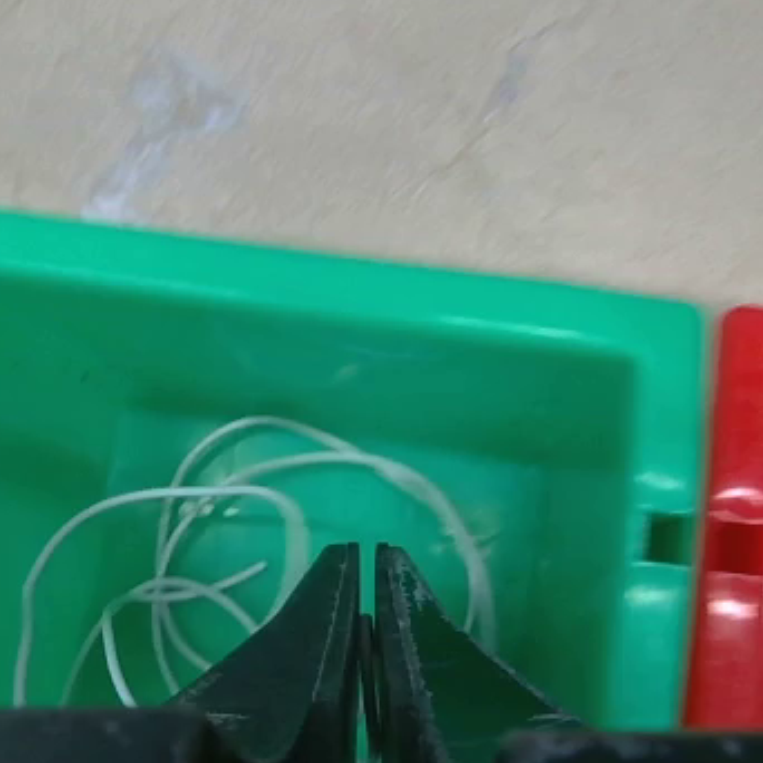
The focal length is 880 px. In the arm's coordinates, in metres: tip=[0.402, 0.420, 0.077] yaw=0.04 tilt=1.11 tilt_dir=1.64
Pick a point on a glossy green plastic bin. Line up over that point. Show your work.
Glossy green plastic bin: at (61, 355)
Where the gripper would land: (380, 590)
Gap right in the picture: about -0.052 m
Gap up in the picture: about 0.035 m
Picture right, in the arm's axes = (cos(yaw), sin(yaw)) = (cos(0.04), sin(0.04)) = (0.999, 0.040)
Picture up, in the arm's axes = (-sin(yaw), cos(yaw)) = (-0.040, 0.999)
Move = gap right * picture right + gap up * picture up = -0.052 * (0.999, 0.040) + 0.035 * (-0.040, 0.999) = (-0.053, 0.033) m
Goal = tip + move = (0.402, 0.420) + (-0.053, 0.033) = (0.349, 0.453) m
Distance to move = sqrt((-0.053)^2 + 0.033^2) = 0.062 m
Already lined up (within 0.02 m)? 0.062 >= 0.02, so no
